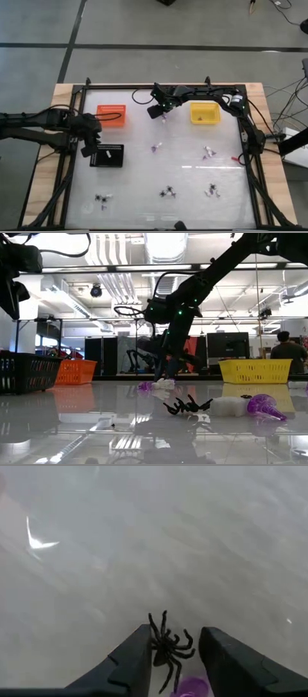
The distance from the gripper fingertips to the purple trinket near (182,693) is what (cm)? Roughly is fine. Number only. 2
